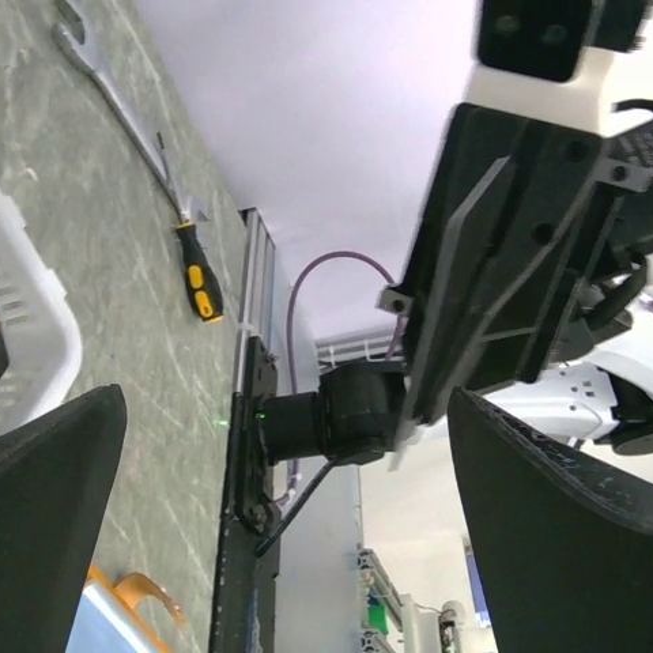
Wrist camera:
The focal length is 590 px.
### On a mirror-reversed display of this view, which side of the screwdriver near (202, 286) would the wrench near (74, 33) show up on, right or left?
Right.

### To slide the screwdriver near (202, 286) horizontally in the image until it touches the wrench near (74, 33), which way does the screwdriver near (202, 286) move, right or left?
Left.

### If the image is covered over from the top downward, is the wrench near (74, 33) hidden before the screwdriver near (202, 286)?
Yes.

